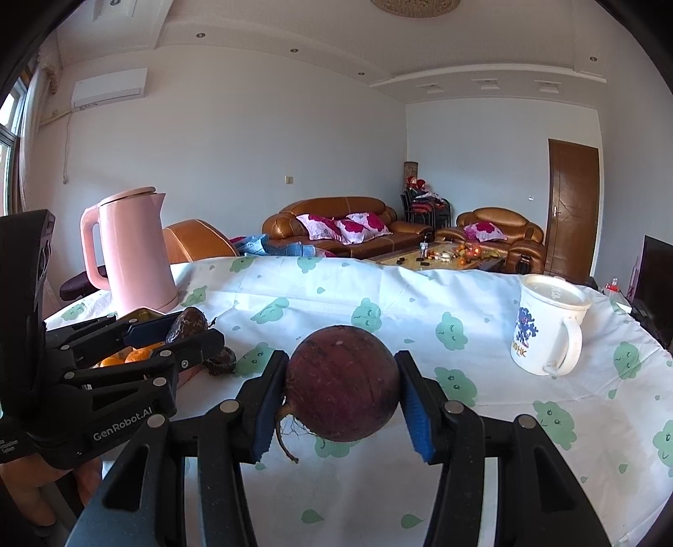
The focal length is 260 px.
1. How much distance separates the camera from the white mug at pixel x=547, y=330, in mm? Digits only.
203
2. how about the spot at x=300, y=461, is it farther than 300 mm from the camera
No.
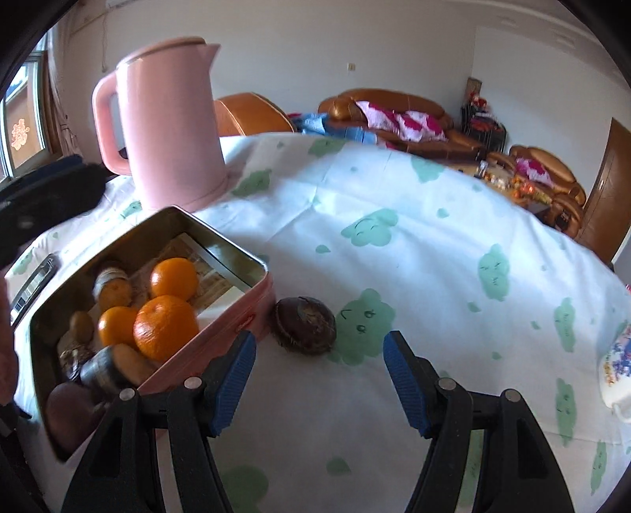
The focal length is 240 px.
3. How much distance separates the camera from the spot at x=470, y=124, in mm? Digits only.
2647
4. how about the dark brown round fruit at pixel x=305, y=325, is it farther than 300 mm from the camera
No.
